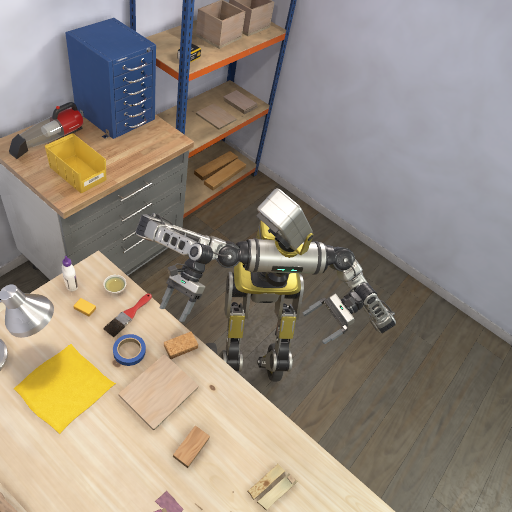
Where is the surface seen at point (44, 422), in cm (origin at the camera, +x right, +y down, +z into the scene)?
(-66.5, 52.4, 153.1)

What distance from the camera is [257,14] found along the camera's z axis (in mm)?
2792

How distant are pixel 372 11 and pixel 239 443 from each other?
232.4 cm

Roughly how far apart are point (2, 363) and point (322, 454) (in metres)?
1.103

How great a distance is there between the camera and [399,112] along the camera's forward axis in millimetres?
2868

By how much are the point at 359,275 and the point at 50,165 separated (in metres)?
1.466

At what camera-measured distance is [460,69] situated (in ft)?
8.274

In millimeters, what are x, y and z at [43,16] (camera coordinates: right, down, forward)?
(-933, -1052, 2137)

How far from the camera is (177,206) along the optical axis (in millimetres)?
2879

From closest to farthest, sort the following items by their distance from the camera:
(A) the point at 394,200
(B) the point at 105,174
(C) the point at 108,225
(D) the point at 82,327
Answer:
(D) the point at 82,327
(B) the point at 105,174
(C) the point at 108,225
(A) the point at 394,200

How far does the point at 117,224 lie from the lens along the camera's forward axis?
98.90 inches

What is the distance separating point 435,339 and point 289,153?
1.653m

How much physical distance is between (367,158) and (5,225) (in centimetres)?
222.1

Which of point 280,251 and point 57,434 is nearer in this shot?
point 57,434

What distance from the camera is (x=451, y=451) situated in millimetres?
2679

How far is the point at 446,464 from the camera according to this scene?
2.627m

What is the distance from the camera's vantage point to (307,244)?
1.731 meters

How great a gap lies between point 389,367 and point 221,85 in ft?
7.243

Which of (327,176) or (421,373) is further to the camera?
(327,176)

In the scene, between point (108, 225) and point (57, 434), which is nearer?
point (57, 434)

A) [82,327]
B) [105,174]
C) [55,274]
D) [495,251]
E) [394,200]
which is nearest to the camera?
[82,327]

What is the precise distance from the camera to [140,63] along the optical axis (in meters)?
2.286

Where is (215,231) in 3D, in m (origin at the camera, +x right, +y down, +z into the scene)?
(-0.283, -0.171, 3.404)
